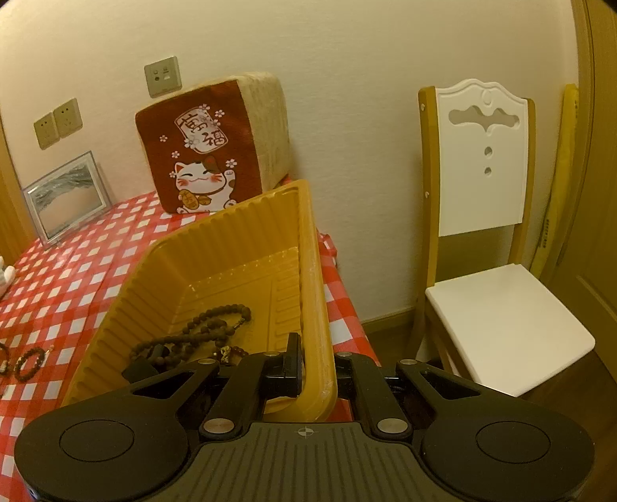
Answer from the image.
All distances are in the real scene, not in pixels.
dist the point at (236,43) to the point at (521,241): 958 mm.
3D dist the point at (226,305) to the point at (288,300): 62 mm.
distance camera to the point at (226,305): 271 mm.
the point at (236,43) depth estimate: 559 mm.
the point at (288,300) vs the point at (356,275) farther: The point at (356,275).
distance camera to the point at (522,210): 698 mm.
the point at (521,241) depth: 740 mm.
